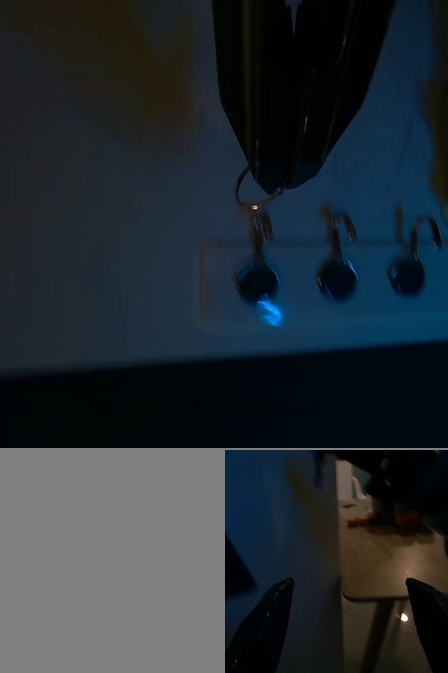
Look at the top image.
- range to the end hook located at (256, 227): 18.3 cm
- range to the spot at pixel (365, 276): 19.1 cm
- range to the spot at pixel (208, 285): 18.0 cm
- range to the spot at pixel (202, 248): 18.0 cm
